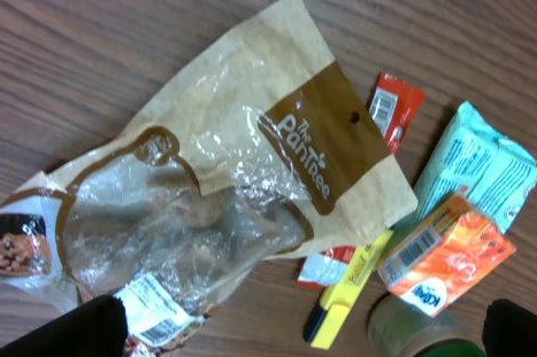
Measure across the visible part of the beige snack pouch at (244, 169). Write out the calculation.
True span ~ 22.2 cm
Endpoints: (37, 295), (359, 100)
Span in the image = sqrt((359 - 37)**2 + (295 - 100)**2) = 376 px
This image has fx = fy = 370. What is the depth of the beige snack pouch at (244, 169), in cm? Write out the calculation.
Depth = focal length * true span / span in the image = 370 * 22.2 / 376 = 21.8 cm
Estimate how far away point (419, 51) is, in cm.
23.0
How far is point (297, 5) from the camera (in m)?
0.206
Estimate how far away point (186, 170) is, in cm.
20.4
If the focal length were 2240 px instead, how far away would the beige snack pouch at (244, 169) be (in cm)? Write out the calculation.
Depth = focal length * true span / span in the image = 2240 * 22.2 / 376 = 132.3 cm
